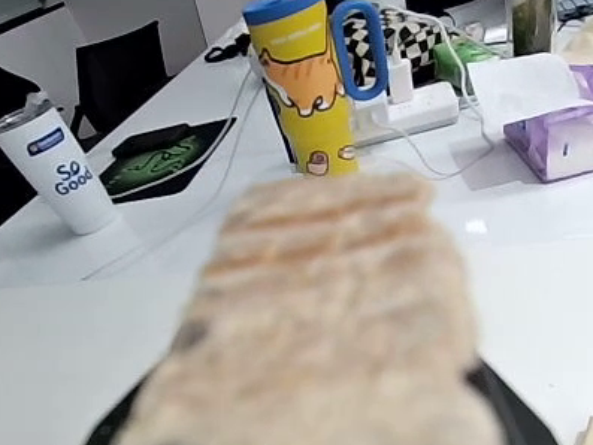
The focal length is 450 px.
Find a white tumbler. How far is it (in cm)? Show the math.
Pixel: (33, 136)
Edges: (34, 186), (81, 151)
Apparent size = √((81 − 34)² + (186 − 151)²) = 59 px
Actual size ≈ 7.7 cm
Distance = focal length × actual size / apparent size = 450 × 7.7 / 59 = 58.7 cm
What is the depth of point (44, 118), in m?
0.578
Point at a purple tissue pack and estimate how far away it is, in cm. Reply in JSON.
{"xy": [574, 141], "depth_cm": 42.0}
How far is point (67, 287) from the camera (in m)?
0.562
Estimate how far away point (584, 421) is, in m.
0.267
